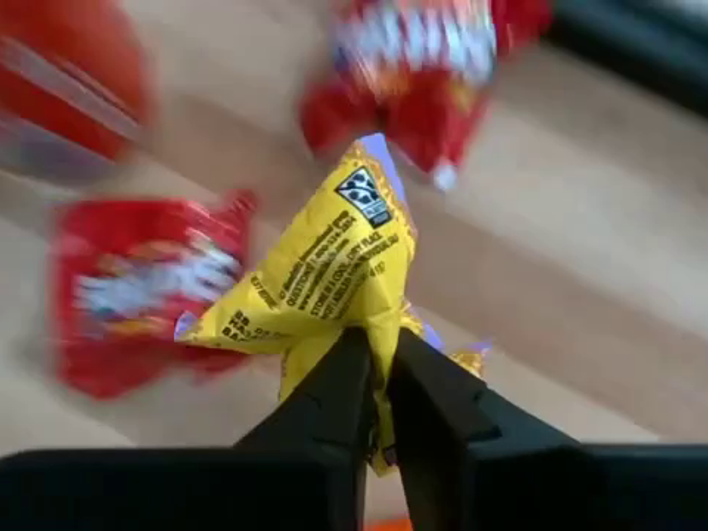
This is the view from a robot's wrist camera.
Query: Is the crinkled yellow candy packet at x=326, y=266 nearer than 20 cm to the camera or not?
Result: Yep.
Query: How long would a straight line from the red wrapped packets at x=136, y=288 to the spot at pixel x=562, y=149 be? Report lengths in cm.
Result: 14.6 cm.
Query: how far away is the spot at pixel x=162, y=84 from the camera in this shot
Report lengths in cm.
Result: 16.8 cm.
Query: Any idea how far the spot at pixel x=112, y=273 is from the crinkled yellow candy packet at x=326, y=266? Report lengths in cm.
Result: 9.1 cm.
